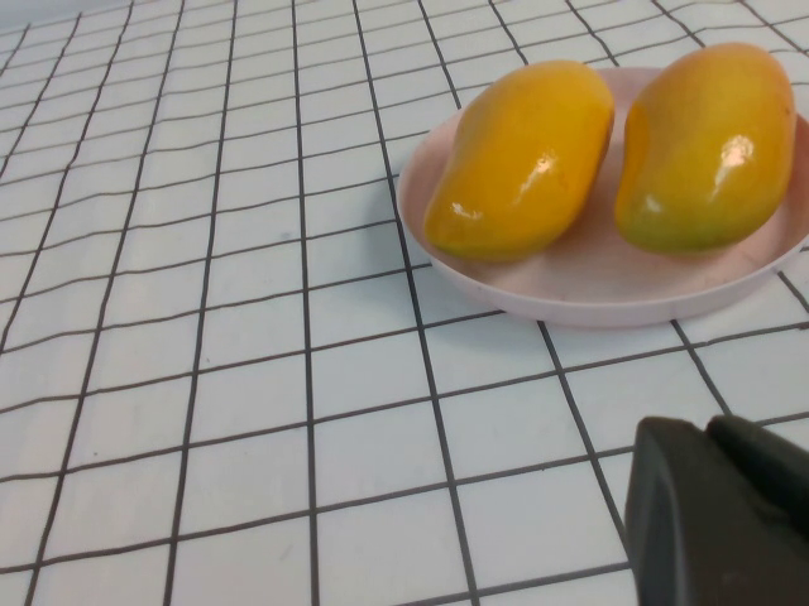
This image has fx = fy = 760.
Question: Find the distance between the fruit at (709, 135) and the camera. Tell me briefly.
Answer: The estimated depth of the fruit at (709, 135) from the camera is 28.0cm.

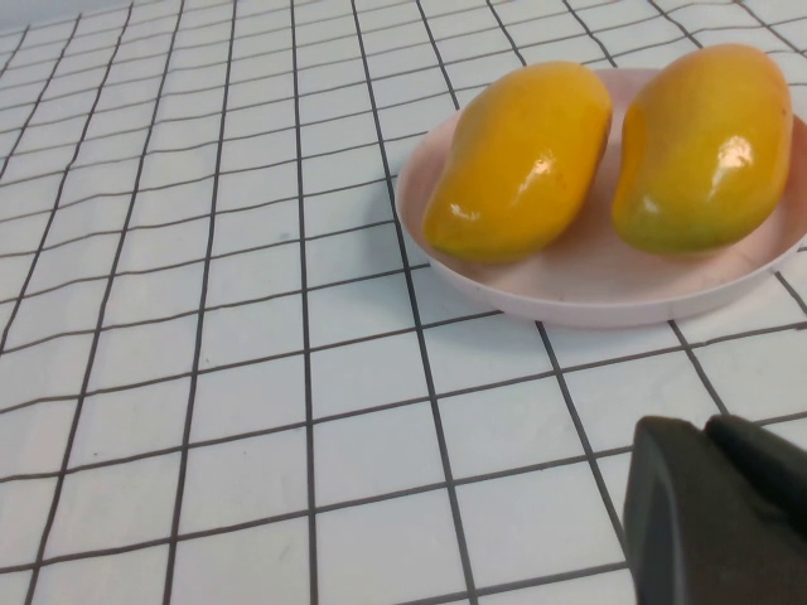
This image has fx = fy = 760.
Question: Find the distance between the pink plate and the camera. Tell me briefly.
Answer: The estimated depth of the pink plate from the camera is 31.6cm.

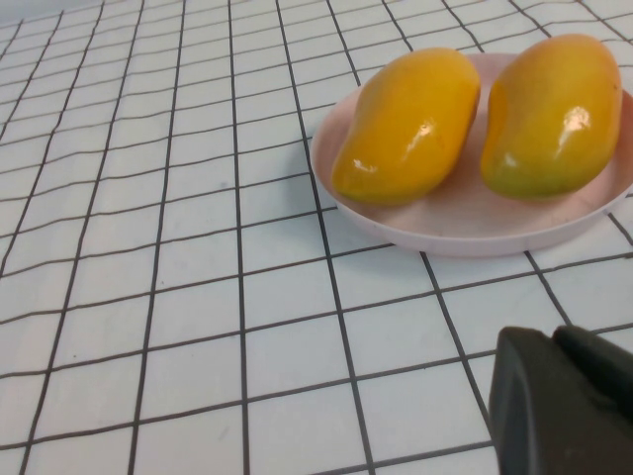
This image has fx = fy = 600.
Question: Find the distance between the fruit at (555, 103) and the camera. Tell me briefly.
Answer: The estimated depth of the fruit at (555, 103) from the camera is 28.1cm.

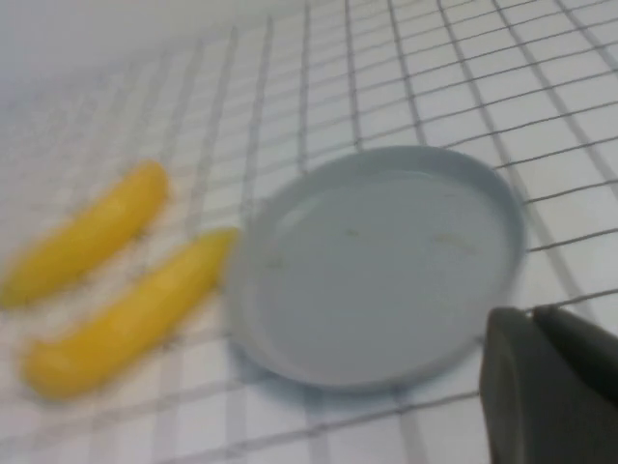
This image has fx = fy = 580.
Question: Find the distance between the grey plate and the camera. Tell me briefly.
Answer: The estimated depth of the grey plate from the camera is 36.0cm.

